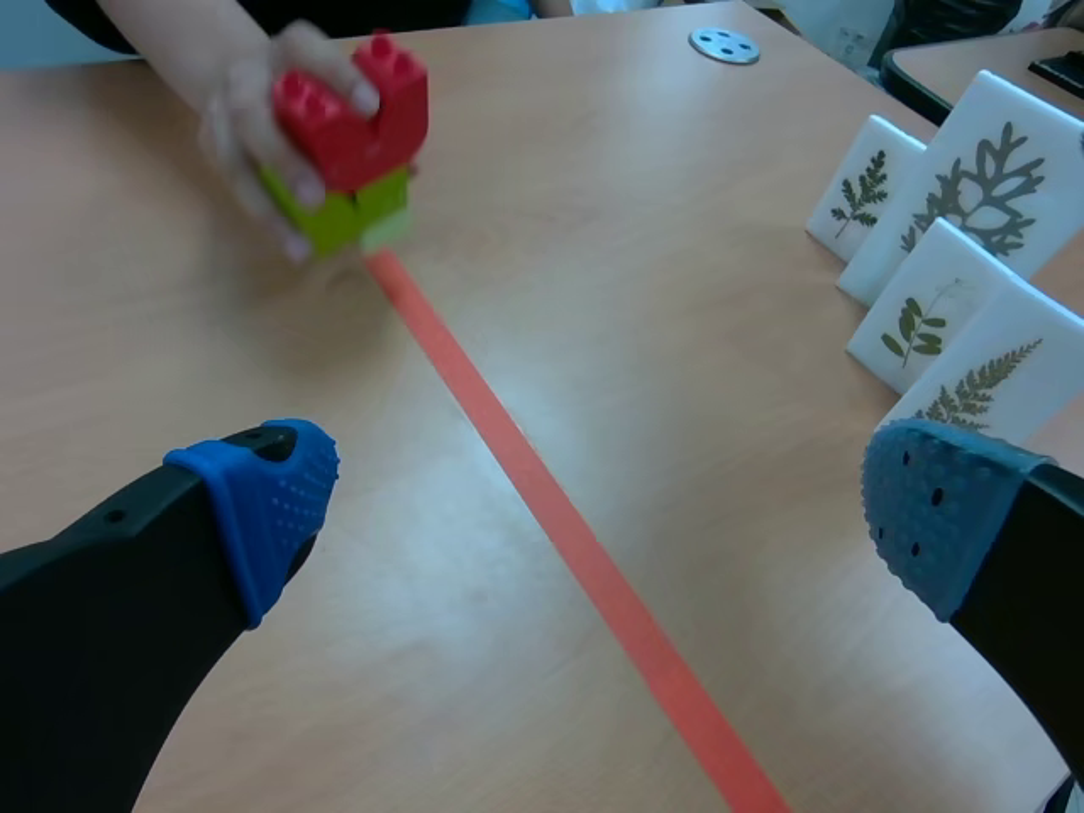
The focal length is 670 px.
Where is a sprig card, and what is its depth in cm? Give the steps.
Pixel: (930, 309)
Edges: (872, 373), (978, 245)
Size in the image = √((978 - 872)² + (373 - 245)²) = 166 px
Real size ≈ 9.4 cm
Distance = focal length · real size / size in the image = 670 · 9.4 / 166 = 37.9 cm
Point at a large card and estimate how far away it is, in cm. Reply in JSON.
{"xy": [991, 178], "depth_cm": 36.9}
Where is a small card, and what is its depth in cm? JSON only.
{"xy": [868, 188], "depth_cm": 45.2}
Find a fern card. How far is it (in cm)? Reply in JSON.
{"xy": [1000, 375], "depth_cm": 32.0}
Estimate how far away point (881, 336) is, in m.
0.406
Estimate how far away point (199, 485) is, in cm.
8.1
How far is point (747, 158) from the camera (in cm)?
54.6
